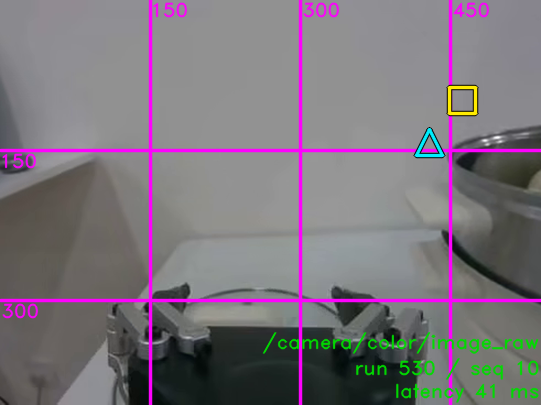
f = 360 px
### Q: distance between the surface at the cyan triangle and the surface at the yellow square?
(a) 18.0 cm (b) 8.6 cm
(b) 8.6 cm

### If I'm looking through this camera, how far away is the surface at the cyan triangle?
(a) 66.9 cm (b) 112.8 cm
(a) 66.9 cm

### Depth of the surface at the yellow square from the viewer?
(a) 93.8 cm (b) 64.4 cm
(b) 64.4 cm

